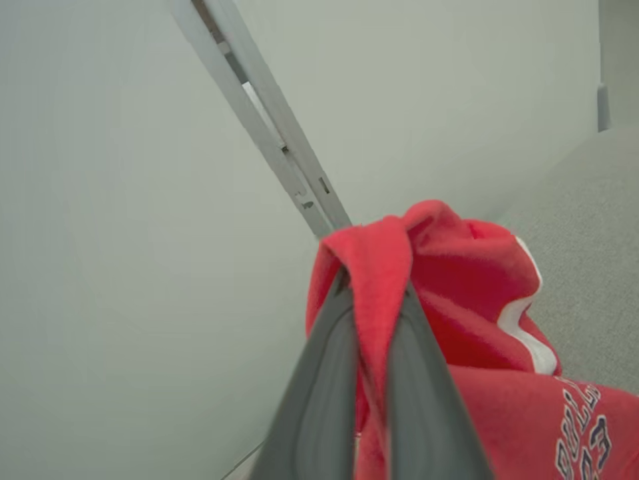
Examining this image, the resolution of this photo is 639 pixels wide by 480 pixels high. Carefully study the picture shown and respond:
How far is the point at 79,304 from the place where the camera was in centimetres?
51.9

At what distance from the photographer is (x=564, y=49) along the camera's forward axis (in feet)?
2.469

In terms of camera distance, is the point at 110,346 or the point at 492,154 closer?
the point at 110,346

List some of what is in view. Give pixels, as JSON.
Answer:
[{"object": "garment", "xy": [467, 281]}]

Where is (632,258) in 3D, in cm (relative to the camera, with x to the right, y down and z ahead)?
(38.0, 2.4, 34.3)

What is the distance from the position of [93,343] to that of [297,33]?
581 mm

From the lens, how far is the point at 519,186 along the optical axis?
837 millimetres

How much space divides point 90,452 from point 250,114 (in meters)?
0.636

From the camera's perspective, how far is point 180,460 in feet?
2.222

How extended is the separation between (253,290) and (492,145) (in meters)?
0.654

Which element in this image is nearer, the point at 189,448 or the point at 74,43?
the point at 74,43

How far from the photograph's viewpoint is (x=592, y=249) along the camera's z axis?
0.381m

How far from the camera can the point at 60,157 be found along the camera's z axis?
452mm

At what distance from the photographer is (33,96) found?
1.380ft

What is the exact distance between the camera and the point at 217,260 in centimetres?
58.0

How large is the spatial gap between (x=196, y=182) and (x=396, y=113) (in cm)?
38.8

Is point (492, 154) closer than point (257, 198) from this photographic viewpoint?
No

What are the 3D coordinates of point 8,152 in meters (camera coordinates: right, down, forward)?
(-0.383, -0.108, 0.430)
